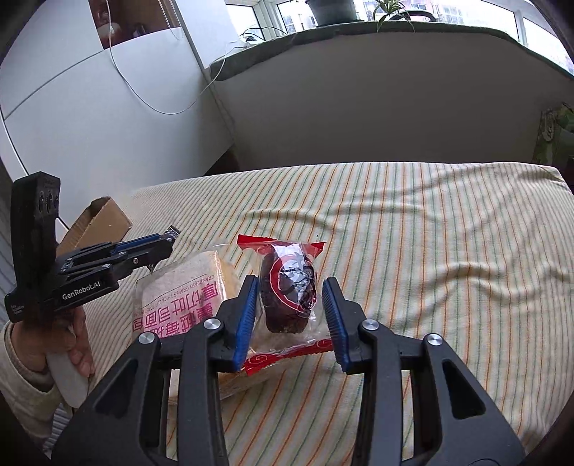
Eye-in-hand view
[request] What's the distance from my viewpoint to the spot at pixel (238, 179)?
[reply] 28.2 centimeters
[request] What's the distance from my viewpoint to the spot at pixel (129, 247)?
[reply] 15.9 centimeters
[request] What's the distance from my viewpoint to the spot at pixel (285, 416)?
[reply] 9.1 centimeters
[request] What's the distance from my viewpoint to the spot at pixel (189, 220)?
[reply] 25.4 centimeters
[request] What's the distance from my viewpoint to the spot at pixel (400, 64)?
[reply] 38.4 centimeters
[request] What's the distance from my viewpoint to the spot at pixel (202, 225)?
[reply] 23.8 centimeters
